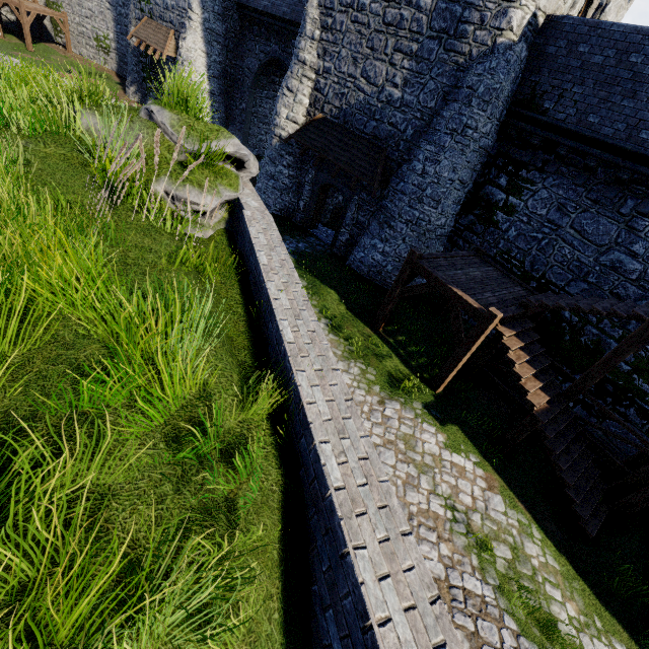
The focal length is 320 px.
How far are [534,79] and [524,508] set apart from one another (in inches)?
521

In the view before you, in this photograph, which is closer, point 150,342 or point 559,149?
point 150,342

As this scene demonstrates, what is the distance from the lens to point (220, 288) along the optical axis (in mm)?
4457

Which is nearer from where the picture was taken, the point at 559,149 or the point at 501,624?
the point at 501,624

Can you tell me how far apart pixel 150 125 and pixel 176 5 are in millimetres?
24087

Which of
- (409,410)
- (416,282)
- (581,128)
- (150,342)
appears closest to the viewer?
(150,342)

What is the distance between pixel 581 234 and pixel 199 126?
39.7 feet

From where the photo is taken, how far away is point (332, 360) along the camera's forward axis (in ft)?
11.0

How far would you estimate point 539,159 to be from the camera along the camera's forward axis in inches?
455

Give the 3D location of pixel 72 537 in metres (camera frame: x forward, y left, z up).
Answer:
(1.67, 1.30, -1.10)

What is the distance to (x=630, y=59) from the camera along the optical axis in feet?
29.8

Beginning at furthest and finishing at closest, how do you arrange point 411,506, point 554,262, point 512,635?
point 554,262
point 411,506
point 512,635

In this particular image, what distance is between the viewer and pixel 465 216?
14.0m

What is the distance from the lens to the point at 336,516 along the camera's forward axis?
2.25 m

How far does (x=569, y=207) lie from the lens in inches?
437

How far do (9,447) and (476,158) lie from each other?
14.2m

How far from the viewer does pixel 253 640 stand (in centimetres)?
204

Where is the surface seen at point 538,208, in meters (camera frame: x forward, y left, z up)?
(11.81, -7.81, 4.23)

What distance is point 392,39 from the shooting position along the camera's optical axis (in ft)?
40.4

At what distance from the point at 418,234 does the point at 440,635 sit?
12.9m

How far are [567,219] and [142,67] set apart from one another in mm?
32346

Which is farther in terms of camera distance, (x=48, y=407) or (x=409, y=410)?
(x=409, y=410)

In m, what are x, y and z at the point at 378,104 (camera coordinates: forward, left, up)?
(13.40, -2.24, 9.06)
